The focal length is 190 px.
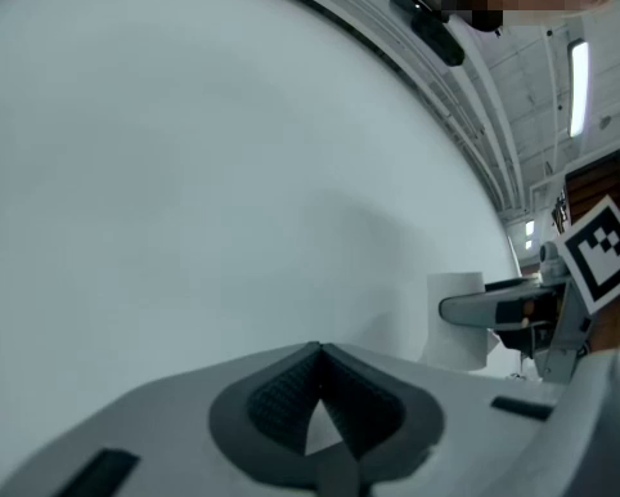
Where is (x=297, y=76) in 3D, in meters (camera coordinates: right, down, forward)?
(-0.026, -0.302, 0.275)

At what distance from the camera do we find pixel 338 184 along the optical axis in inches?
9.37

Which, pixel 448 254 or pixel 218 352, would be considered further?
pixel 448 254

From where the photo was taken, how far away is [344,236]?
8.51 inches

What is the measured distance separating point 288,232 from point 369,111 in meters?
0.403

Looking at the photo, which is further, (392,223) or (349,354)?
(392,223)

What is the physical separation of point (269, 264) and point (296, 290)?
3.2 cm

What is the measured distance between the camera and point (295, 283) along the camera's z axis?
16.8cm

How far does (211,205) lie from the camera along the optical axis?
148mm

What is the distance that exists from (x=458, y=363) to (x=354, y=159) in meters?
0.298

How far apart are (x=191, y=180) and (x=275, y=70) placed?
0.260m

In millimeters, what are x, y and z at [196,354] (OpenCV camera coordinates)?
(-78, 72, 113)

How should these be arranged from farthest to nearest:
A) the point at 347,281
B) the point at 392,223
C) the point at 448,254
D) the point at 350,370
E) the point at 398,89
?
the point at 398,89
the point at 448,254
the point at 392,223
the point at 347,281
the point at 350,370

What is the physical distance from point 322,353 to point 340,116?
0.356 m

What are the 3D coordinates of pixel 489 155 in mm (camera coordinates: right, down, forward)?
(1796, -956, 1386)

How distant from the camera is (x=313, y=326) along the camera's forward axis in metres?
0.165

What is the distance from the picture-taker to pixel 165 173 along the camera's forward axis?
0.437 feet

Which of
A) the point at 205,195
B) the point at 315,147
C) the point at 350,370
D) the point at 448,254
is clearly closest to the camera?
the point at 350,370

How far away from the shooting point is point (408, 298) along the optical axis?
25.0 centimetres

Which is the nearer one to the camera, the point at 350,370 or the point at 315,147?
the point at 350,370

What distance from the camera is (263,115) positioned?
205 mm

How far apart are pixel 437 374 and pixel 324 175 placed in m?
0.222

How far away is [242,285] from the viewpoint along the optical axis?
14.4cm
